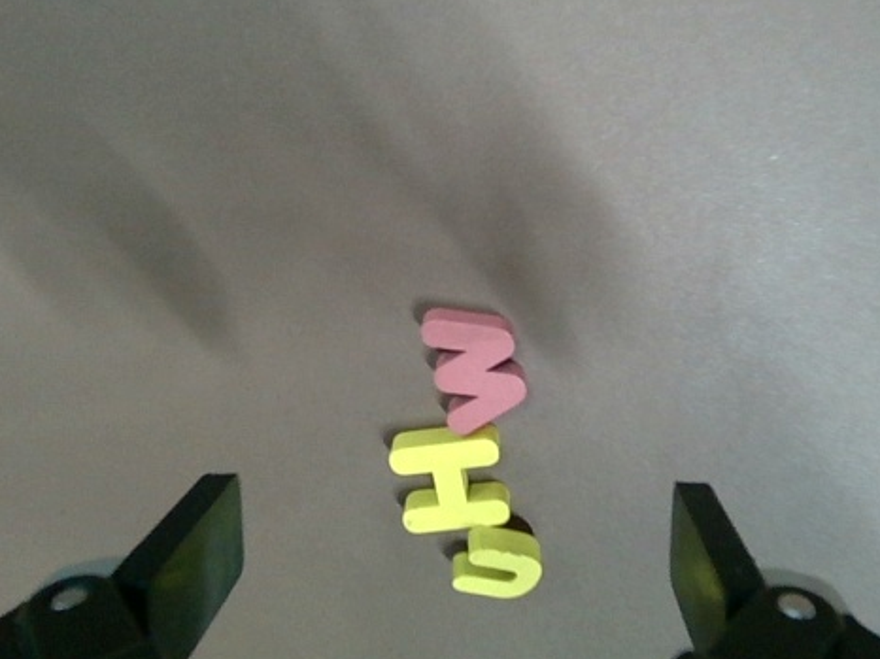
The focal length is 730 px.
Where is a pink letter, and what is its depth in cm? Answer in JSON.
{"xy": [474, 371], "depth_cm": 19.6}
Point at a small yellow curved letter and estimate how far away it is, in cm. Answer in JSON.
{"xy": [499, 557], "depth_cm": 21.1}
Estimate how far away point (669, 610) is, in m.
0.225
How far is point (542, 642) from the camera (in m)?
0.230
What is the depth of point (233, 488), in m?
0.145
